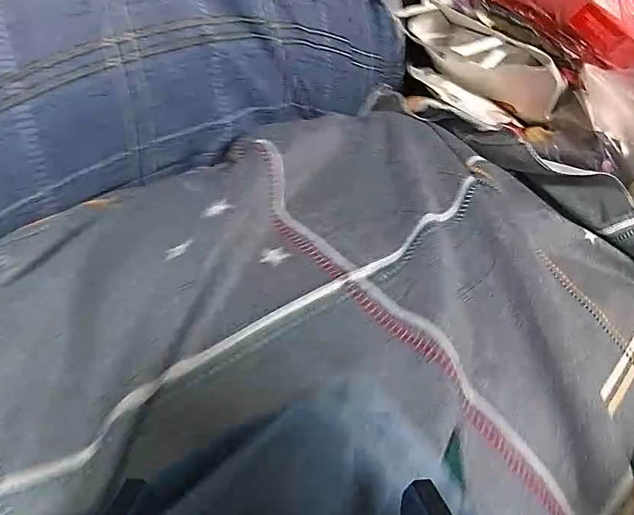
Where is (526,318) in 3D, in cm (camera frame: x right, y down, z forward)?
(12.8, 3.2, 26.3)

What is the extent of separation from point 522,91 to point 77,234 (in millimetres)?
432

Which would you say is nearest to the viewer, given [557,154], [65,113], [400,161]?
[65,113]

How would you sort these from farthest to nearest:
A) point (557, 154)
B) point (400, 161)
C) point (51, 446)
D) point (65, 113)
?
point (557, 154)
point (400, 161)
point (65, 113)
point (51, 446)

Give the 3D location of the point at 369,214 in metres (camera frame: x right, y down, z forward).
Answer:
(0.034, -0.029, 0.307)

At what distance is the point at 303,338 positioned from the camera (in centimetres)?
22.8

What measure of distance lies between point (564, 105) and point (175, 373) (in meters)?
0.458

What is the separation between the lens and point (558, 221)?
0.350 metres

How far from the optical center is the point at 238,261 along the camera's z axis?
0.850ft

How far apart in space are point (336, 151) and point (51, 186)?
20.9 centimetres

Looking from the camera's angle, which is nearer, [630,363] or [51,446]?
[51,446]

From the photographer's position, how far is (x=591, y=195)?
37.1cm

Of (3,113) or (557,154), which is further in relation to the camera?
(557,154)

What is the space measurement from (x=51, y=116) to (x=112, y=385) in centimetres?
18.5

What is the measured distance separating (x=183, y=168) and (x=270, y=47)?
12.7 centimetres

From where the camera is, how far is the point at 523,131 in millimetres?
443

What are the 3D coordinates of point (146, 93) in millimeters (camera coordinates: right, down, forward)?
(-115, -121, 300)

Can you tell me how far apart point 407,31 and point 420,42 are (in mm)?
19

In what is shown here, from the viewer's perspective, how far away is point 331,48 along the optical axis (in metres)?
0.407

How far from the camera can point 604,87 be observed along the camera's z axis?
1.292 ft

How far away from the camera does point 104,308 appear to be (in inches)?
8.69

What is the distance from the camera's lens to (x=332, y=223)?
29.7cm

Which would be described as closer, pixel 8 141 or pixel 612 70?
pixel 8 141
